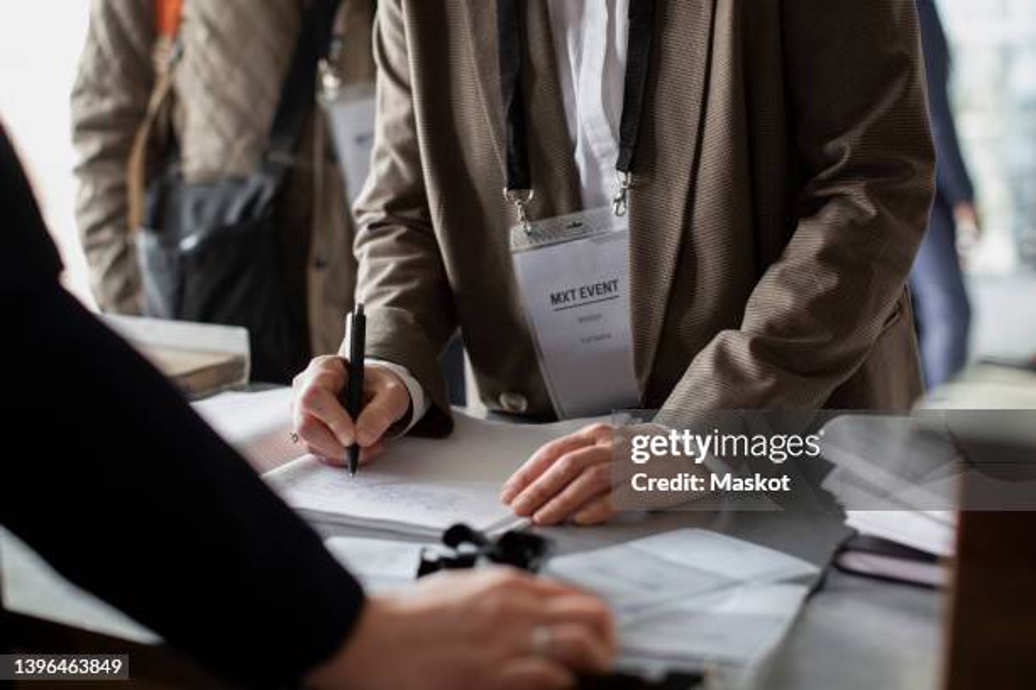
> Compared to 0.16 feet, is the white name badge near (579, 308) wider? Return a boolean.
True
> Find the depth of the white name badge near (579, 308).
~5 feet.
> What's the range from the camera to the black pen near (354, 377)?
~4 feet.
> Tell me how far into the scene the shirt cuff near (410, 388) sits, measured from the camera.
~5 feet.
